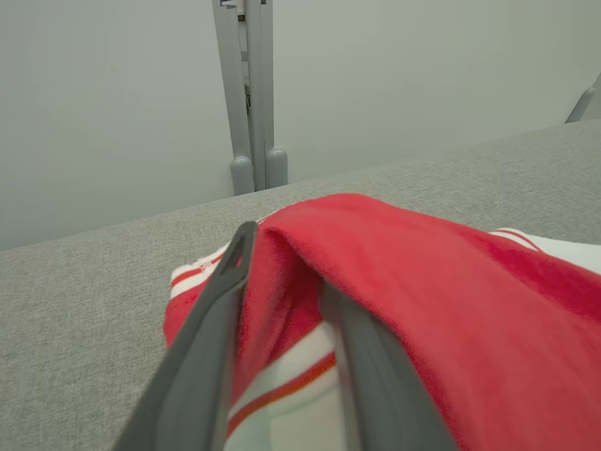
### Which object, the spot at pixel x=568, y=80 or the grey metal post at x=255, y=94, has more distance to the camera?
The spot at pixel x=568, y=80

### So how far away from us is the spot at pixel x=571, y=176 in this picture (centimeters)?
Approx. 30.1 cm

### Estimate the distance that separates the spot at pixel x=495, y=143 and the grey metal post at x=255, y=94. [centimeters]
Approx. 33.9 cm

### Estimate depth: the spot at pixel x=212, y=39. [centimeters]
Approx. 39.4 cm

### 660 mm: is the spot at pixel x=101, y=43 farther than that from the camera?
No

